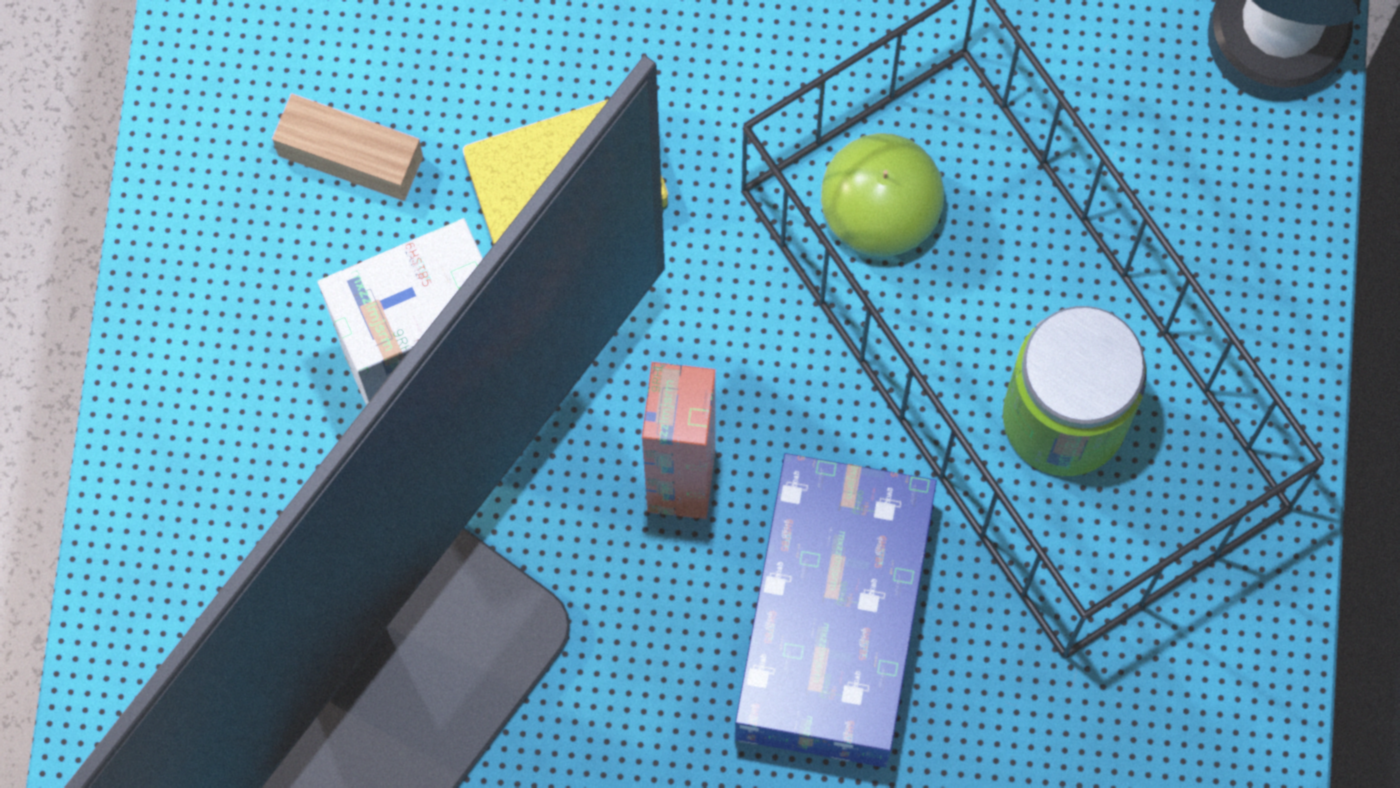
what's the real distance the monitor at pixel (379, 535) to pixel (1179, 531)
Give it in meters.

0.55 metres

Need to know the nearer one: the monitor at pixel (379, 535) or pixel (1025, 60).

the monitor at pixel (379, 535)

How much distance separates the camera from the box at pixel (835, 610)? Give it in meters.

2.23 metres

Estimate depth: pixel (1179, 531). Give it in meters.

2.30 metres

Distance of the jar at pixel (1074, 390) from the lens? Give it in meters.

2.19 metres

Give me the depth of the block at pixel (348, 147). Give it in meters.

2.33 metres

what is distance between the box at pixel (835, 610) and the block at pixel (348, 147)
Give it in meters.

0.43 metres

